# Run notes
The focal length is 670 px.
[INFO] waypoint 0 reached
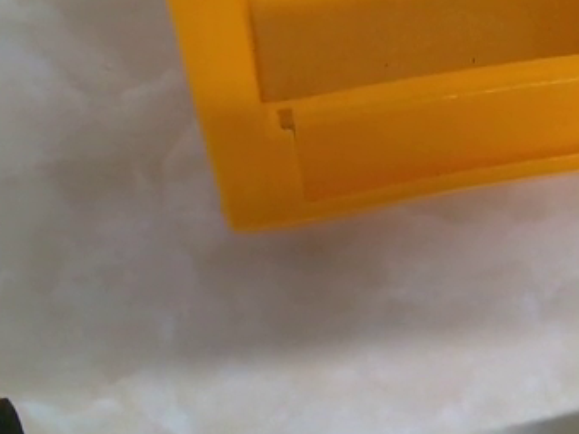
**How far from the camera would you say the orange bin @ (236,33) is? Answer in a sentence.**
The camera is separated from the orange bin @ (236,33) by 100 mm.

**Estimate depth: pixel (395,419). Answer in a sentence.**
In this image, the depth of pixel (395,419) is roughly 156 mm.

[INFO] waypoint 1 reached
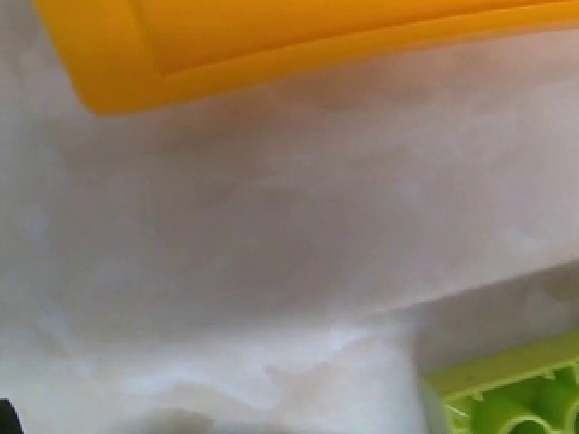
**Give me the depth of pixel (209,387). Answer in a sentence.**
Pixel (209,387) appears at a camera distance of 156 mm.

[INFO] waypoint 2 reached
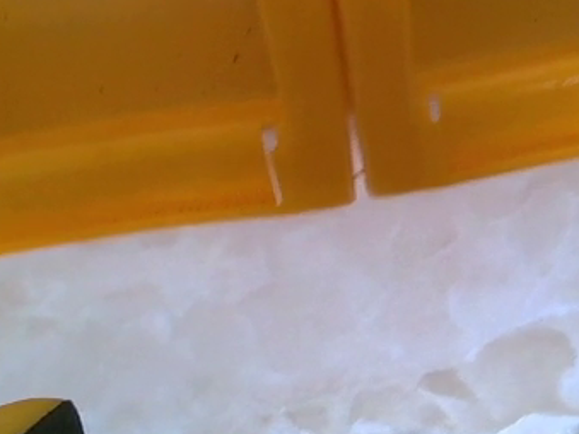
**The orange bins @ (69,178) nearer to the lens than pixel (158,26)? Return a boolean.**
true

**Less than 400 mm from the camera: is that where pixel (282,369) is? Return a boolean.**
true

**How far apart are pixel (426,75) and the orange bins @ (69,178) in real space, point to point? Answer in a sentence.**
Pixel (426,75) and the orange bins @ (69,178) sit about 69 mm from each other.

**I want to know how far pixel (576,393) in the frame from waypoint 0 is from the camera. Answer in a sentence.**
Pixel (576,393) in the frame from waypoint 0 is at a depth of 157 mm.

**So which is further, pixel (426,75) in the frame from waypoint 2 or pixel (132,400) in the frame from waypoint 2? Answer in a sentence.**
Of pixel (426,75) in the frame from waypoint 2 and pixel (132,400) in the frame from waypoint 2, the one farther from the camera is pixel (132,400) in the frame from waypoint 2.

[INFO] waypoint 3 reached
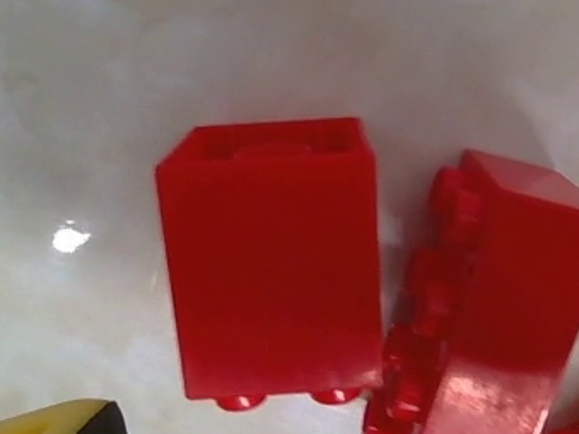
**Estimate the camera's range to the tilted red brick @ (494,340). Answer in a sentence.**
The range from the camera to the tilted red brick @ (494,340) is 105 mm.

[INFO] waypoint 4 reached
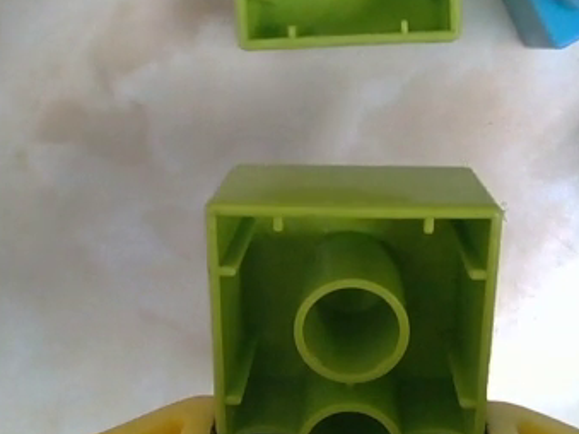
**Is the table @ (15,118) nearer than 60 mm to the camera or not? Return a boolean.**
false

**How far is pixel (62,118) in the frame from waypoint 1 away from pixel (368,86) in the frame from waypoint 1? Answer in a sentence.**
Pixel (62,118) in the frame from waypoint 1 and pixel (368,86) in the frame from waypoint 1 are 70 mm apart.

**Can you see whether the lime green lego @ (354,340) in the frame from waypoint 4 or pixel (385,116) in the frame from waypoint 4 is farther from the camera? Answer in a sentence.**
Between the lime green lego @ (354,340) in the frame from waypoint 4 and pixel (385,116) in the frame from waypoint 4, the one lying at greater depth is pixel (385,116) in the frame from waypoint 4.

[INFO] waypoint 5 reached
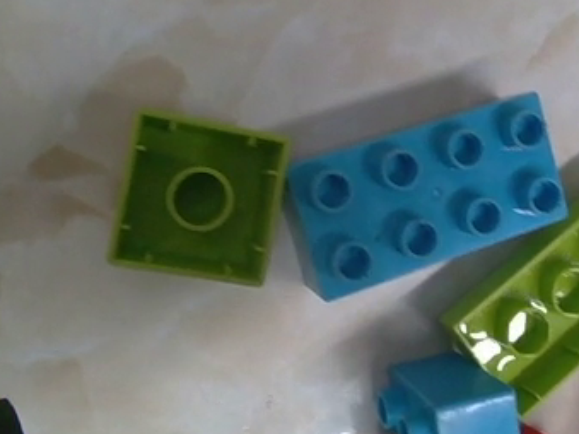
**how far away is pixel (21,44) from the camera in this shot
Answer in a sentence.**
The image puts pixel (21,44) at a depth of 152 mm.

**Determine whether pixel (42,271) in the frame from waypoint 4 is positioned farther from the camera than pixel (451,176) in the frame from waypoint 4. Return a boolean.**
true

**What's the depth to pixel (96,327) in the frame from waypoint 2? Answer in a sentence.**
The distance between the lens and pixel (96,327) in the frame from waypoint 2 is 179 mm.

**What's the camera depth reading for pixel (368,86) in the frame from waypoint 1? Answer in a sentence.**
The range from the camera to pixel (368,86) in the frame from waypoint 1 is 158 mm.

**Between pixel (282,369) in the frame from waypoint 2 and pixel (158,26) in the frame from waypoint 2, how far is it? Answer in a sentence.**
As the crow flies, pixel (158,26) in the frame from waypoint 2 to pixel (282,369) in the frame from waypoint 2 is 92 mm.

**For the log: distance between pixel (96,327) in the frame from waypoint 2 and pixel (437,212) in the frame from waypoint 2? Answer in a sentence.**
The direct distance between pixel (96,327) in the frame from waypoint 2 and pixel (437,212) in the frame from waypoint 2 works out to 92 mm.

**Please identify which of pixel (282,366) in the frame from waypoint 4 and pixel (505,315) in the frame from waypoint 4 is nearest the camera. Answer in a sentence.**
Of pixel (282,366) in the frame from waypoint 4 and pixel (505,315) in the frame from waypoint 4, the camera is closer to pixel (282,366) in the frame from waypoint 4.

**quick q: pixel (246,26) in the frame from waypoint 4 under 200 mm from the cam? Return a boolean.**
true

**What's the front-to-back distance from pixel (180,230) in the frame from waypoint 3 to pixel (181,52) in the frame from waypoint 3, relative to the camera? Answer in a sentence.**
The front-to-back separation from pixel (180,230) in the frame from waypoint 3 back to pixel (181,52) in the frame from waypoint 3 is 24 mm.

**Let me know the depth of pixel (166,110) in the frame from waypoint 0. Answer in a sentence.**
Pixel (166,110) in the frame from waypoint 0 lies at roughly 160 mm from the camera.

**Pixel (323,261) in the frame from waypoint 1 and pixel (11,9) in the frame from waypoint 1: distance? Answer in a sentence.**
Pixel (323,261) in the frame from waypoint 1 and pixel (11,9) in the frame from waypoint 1 sit about 91 mm from each other.

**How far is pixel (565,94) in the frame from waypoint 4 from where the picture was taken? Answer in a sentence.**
The camera is separated from pixel (565,94) in the frame from waypoint 4 by 115 mm.

